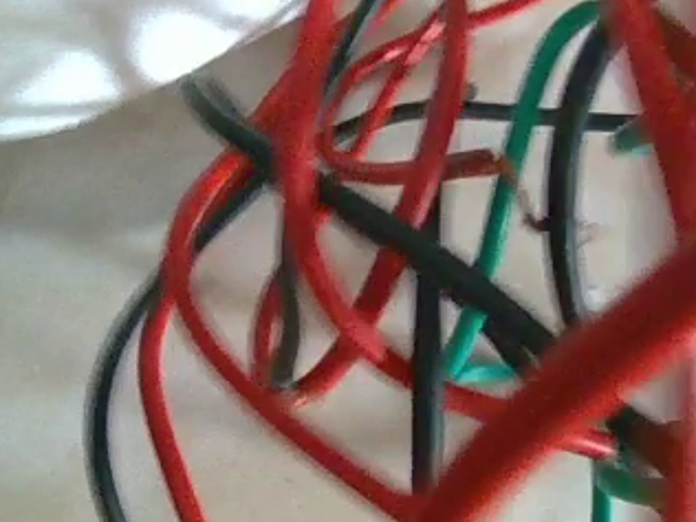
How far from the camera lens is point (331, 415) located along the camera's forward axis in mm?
139

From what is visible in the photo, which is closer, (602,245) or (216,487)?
(216,487)

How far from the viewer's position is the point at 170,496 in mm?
132

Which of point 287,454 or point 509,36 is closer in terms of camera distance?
point 287,454

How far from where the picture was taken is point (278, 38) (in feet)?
0.52

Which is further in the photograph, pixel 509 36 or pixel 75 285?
pixel 509 36

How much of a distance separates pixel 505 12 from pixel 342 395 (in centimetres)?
8.0

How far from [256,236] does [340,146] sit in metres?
0.02

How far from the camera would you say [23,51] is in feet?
0.36

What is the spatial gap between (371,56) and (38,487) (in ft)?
0.30

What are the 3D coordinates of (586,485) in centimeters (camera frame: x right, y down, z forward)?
(3.9, 3.7, 14.1)

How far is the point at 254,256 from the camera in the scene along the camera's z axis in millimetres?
146

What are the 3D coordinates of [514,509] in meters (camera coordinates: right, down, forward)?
(0.027, 0.040, 0.138)

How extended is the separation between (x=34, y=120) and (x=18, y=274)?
25 millimetres

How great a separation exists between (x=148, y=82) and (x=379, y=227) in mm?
72

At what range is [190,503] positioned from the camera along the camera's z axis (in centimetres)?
13.1

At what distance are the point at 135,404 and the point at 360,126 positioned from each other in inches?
2.40

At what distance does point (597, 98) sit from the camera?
0.16m

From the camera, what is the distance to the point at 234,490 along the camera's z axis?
0.439ft

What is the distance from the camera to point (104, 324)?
0.14 meters

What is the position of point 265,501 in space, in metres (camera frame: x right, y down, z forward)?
(-0.013, 0.037, 0.134)
